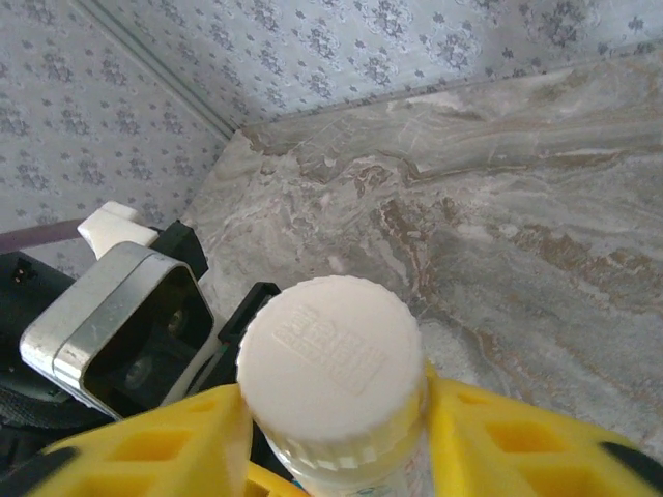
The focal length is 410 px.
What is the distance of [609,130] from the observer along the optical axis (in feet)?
1.131

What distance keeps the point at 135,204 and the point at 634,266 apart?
77.6 centimetres

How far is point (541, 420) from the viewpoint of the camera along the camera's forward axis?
0.071 m

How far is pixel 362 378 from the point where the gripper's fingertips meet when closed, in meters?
0.017

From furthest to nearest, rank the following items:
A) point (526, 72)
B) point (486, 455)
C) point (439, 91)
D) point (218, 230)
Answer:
point (218, 230) → point (439, 91) → point (526, 72) → point (486, 455)

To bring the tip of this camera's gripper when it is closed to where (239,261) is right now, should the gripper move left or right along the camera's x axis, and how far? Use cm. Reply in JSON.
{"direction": "left", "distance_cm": 13.4}

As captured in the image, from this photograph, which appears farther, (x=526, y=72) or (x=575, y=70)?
(x=526, y=72)

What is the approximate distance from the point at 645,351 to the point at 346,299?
25.8 cm

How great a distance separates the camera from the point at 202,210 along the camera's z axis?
738mm

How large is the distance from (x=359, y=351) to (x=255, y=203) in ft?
1.890

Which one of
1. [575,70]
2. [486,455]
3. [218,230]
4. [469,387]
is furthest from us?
[218,230]

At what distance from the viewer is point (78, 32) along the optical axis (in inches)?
26.74

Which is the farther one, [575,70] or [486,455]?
[575,70]

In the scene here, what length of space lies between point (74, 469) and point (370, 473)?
5.5 cm

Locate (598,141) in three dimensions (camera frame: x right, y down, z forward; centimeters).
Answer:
(22.9, -9.3, 34.6)

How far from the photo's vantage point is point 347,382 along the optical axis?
0.263ft

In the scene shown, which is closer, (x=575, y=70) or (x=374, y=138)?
(x=575, y=70)

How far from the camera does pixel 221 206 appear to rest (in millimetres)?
705

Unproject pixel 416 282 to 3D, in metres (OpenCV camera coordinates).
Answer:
(0.080, 0.031, 0.384)

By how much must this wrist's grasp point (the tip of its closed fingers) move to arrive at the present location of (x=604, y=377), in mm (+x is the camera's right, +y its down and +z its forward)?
(175, 48, 166)

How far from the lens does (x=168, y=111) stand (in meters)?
0.799

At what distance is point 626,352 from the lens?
0.259 metres

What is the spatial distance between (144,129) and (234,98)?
182mm

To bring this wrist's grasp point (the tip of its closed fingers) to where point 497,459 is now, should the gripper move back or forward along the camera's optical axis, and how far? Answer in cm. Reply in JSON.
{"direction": "back", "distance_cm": 3.4}

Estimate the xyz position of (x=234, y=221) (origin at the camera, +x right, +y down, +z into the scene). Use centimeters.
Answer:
(-15.8, -4.5, 64.9)

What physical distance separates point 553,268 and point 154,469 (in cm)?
32.4

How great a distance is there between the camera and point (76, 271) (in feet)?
2.342
